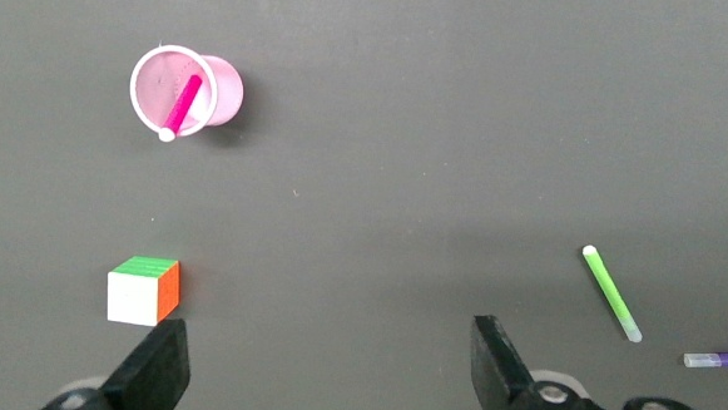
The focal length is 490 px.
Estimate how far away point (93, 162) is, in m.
0.602
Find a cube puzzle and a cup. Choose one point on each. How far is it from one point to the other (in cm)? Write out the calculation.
Cube puzzle: at (145, 285), depth ≈ 55.9 cm
Cup: at (164, 69), depth ≈ 52.2 cm
Gap across the image ≈ 24.5 cm
Depth gap = 55.9 - 52.2 = 3.7 cm
Distance = √(gap across the image² + depth gap²) = √(24.5² + 3.7²) = 24.8 cm
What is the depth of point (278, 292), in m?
0.613
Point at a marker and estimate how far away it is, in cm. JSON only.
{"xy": [590, 253], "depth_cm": 57.1}
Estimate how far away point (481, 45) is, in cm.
55.0
